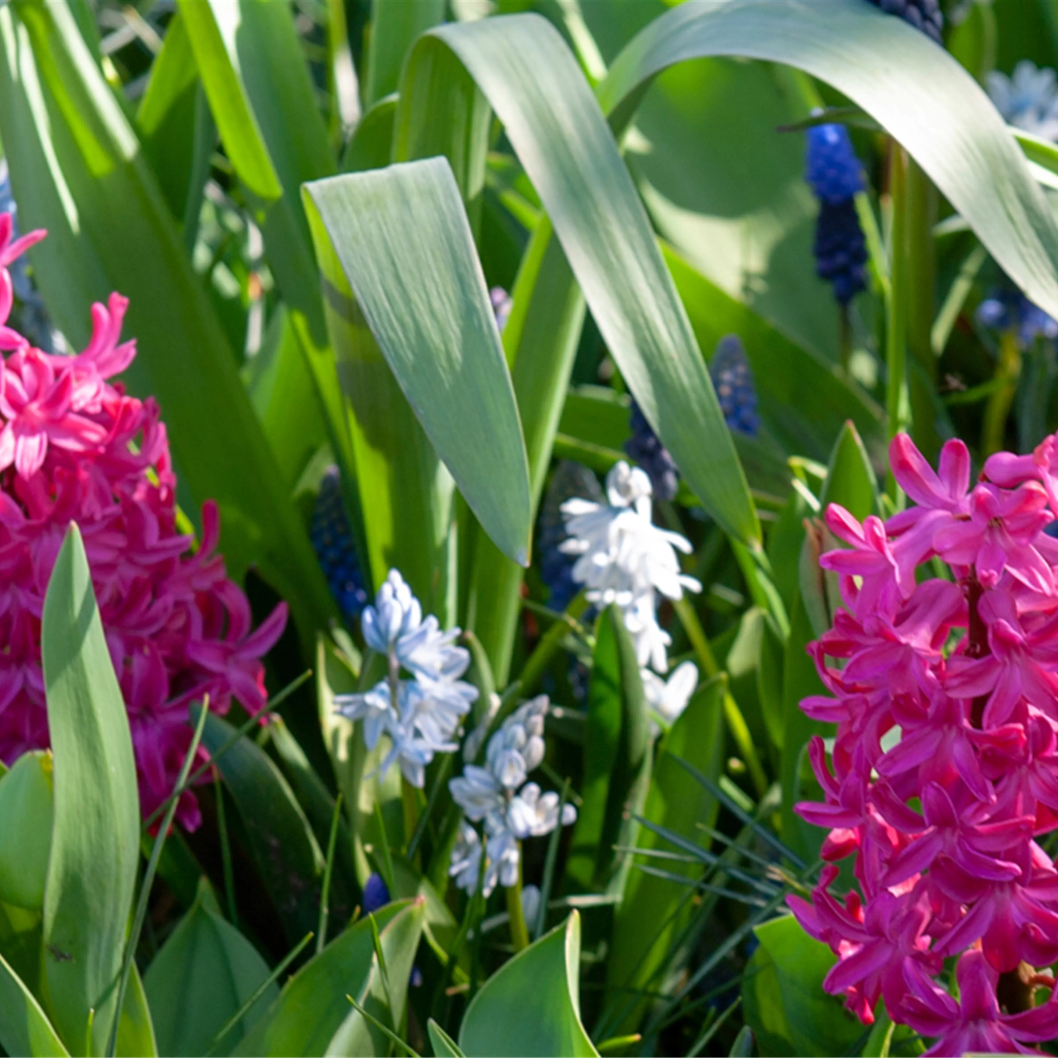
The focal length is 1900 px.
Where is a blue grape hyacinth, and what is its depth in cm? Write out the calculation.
Position in the image: (837, 210)
Edge pixels: (829, 125), (848, 303)
Size in pixels = √((848 - 829)² + (303 - 125)²) = 179 px
Physical size ≈ 6.1 cm
Distance = focal length · physical size / size in pixels = 1900 · 6.1 / 179 = 64.7 cm
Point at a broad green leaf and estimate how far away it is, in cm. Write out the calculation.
Position in the image: (593, 235)
Edge pixels: (474, 23), (758, 540)
Size in pixels = √((758 - 474)² + (540 - 23)²) = 590 px
Physical size ≈ 13.9 cm
Distance = focal length · physical size / size in pixels = 1900 · 13.9 / 590 = 44.8 cm
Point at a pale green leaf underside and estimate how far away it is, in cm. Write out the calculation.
Position in the image: (435, 327)
Edge pixels: (372, 172), (524, 562)
Size in pixels = √((524 - 372)² + (562 - 172)²) = 419 px
Physical size ≈ 9.4 cm
Distance = focal length · physical size / size in pixels = 1900 · 9.4 / 419 = 42.6 cm
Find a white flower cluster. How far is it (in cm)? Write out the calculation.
Position in the image: (634, 576)
Edge pixels: (606, 476), (676, 715)
Size in pixels = √((676 - 606)² + (715 - 476)²) = 249 px
Physical size ≈ 6.4 cm
Distance = focal length · physical size / size in pixels = 1900 · 6.4 / 249 = 48.8 cm
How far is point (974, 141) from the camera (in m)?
0.435
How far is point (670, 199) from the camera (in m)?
0.734
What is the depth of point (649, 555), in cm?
48.2
